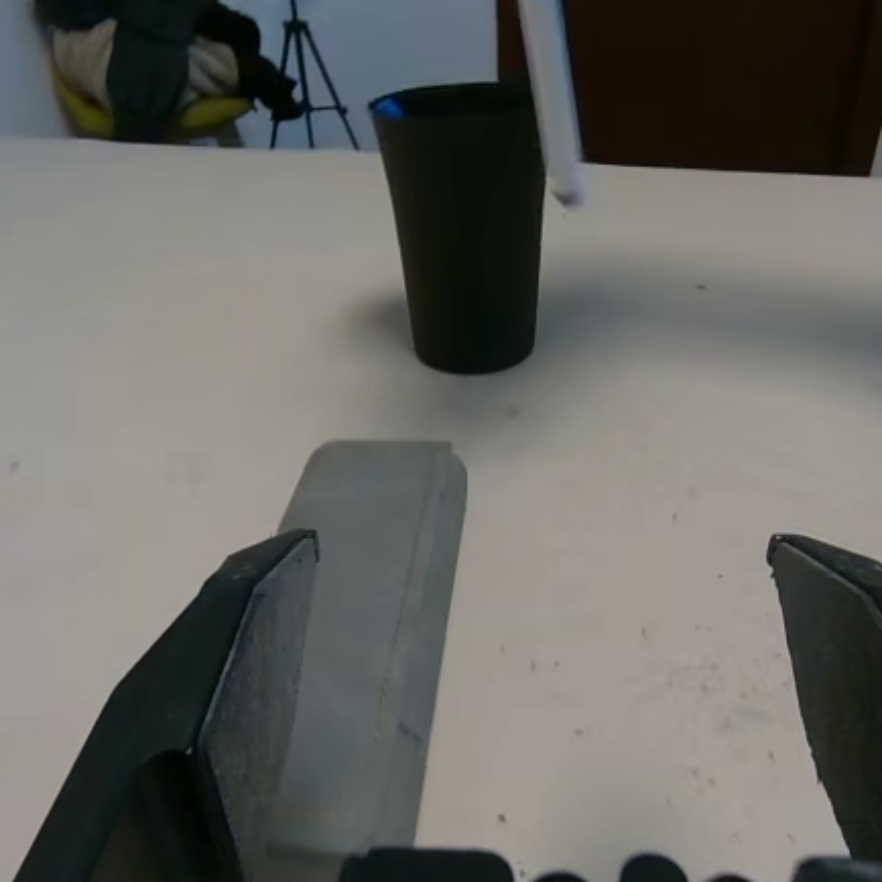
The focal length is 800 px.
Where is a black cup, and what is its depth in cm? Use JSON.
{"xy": [460, 143], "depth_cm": 30.5}
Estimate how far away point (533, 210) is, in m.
0.341
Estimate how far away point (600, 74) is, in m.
1.874
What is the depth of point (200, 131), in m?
1.557
